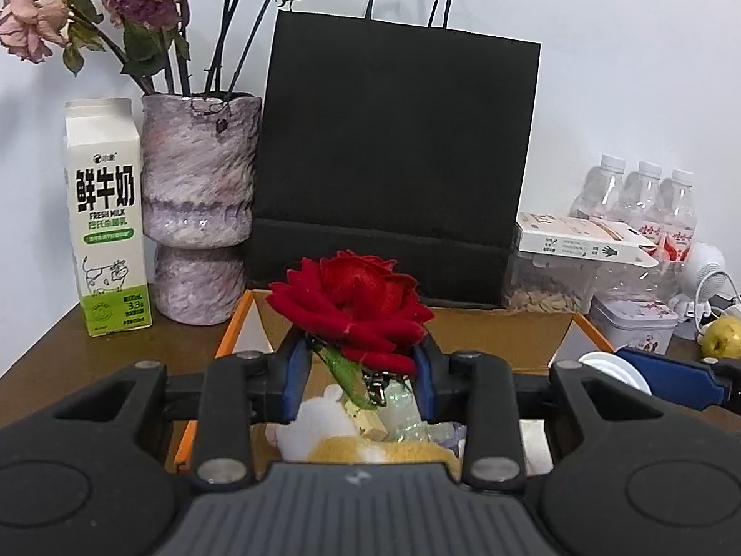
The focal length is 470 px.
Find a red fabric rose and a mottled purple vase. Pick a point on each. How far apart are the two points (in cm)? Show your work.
Red fabric rose: at (349, 298), depth ≈ 13.5 cm
Mottled purple vase: at (197, 143), depth ≈ 40.9 cm
Offset in the image plane ≈ 17.5 cm
Depth offset = 40.9 − 13.5 = 27.4 cm
Straight-line distance = √(offset in the image plane² + depth offset²) = √(17.5² + 27.4²) = 32.5 cm
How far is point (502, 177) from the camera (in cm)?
42.7
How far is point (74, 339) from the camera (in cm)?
40.3
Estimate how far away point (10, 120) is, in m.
0.520
